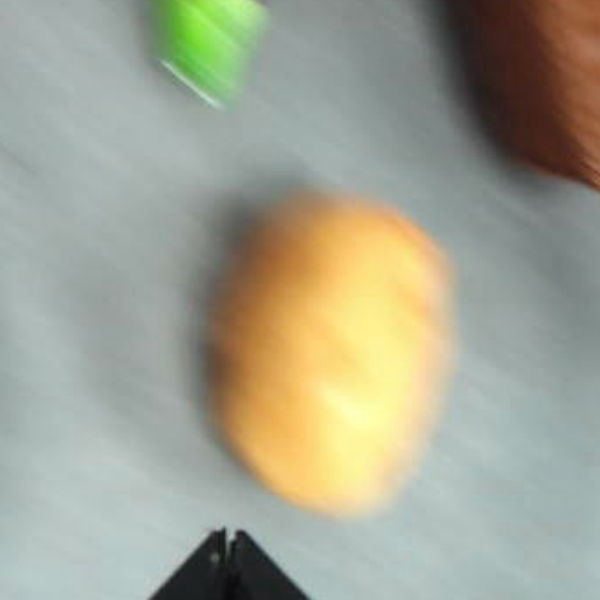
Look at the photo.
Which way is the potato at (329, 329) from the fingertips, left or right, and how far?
right by 0.027 metres
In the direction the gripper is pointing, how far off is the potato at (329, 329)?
0.091 metres
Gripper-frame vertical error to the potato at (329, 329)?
up by 0.014 metres
